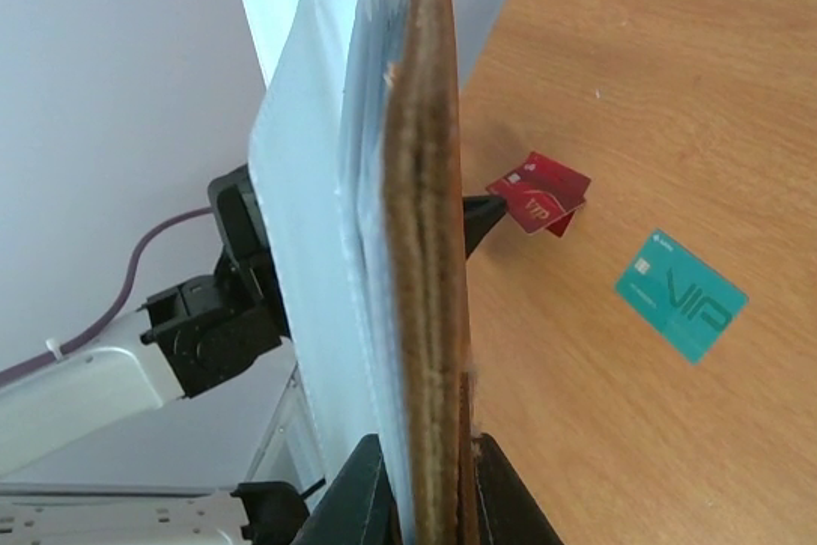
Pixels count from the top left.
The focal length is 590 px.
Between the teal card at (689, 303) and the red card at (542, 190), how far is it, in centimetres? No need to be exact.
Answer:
17 centimetres.
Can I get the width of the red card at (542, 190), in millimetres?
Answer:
64 millimetres.
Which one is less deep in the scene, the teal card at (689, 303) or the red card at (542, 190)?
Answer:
The teal card.
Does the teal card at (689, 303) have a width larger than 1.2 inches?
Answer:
Yes.
